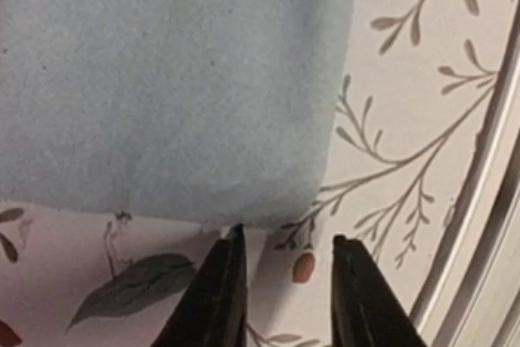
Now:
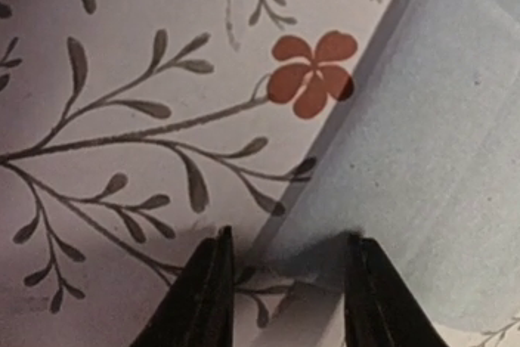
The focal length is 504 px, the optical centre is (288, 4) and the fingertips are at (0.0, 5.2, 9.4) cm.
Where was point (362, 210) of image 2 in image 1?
[41, 102]
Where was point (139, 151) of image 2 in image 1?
out of view
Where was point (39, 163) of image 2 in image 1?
out of view
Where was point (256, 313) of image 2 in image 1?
[0, 246]
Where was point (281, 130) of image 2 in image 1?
out of view
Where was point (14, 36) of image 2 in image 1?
out of view
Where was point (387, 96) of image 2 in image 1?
out of view
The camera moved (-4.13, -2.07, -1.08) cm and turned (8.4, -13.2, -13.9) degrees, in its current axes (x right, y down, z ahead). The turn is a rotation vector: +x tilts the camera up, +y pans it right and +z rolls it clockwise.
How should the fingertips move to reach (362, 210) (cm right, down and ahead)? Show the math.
In image 1: (41, 102)
Lens distortion: too large to triangulate
Depth by eye ≈ 9.8 cm
Right of the camera ≈ 1.5 cm
Down from the camera ≈ 4.3 cm
From the fingertips = (right, down, depth) - fingertips = (1.5, 4.3, 9.8) - (0.0, 5.2, 9.4) = (1.5, -0.9, 0.4) cm
Between the fingers? maybe
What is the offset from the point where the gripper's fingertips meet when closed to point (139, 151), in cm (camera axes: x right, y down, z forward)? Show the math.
In image 1: out of view, so can't triangulate
Depth by eye ≈ 9.3 cm
Right of the camera ≈ -2.9 cm
Down from the camera ≈ 2.9 cm
From the fingertips = (right, down, depth) - fingertips = (-2.9, 2.9, 9.3) - (0.0, 5.2, 9.4) = (-2.9, -2.3, -0.1) cm
Between the fingers? no
